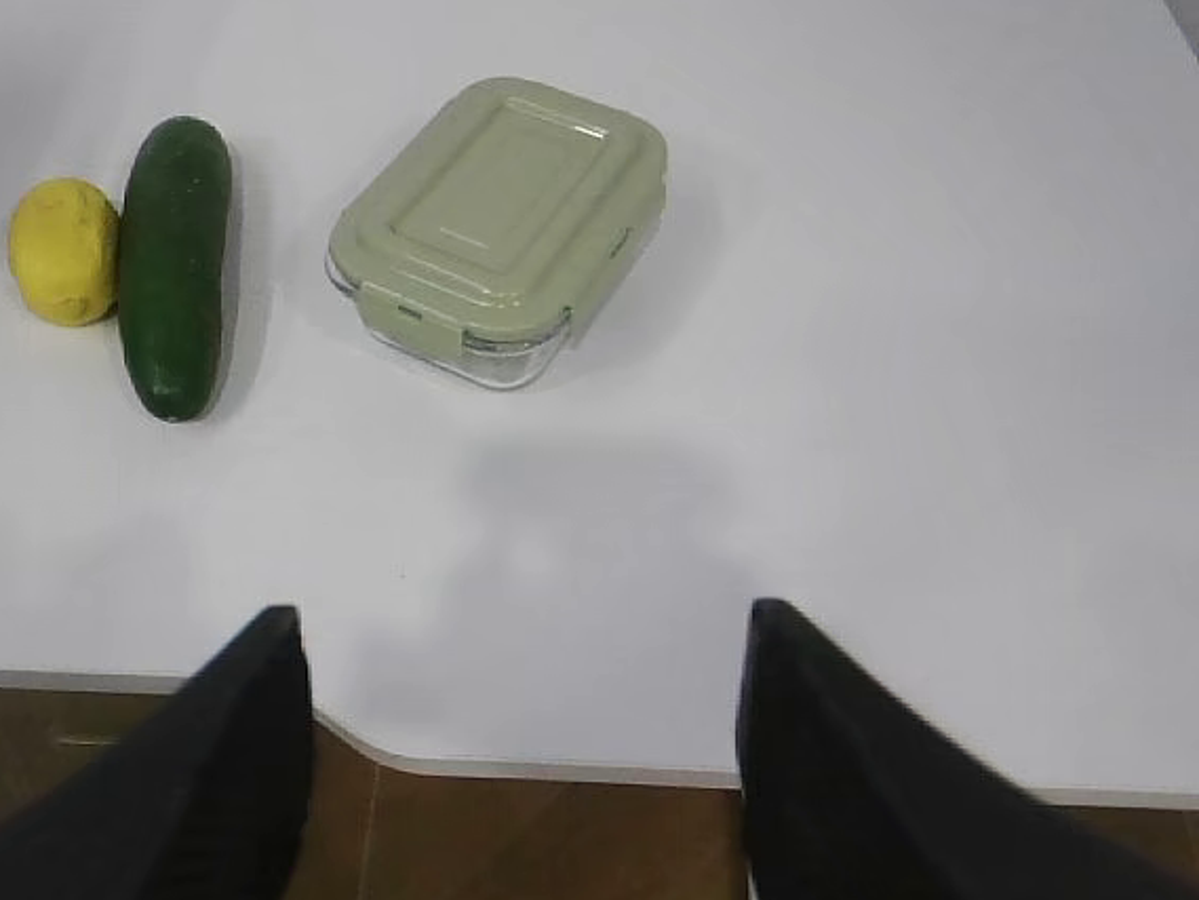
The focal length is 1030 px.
How long is the lemon at (64, 226) at its longest point, in mm? Number only.
61

Find the depth of the cucumber at (175, 209). Use mm. Number only.
436

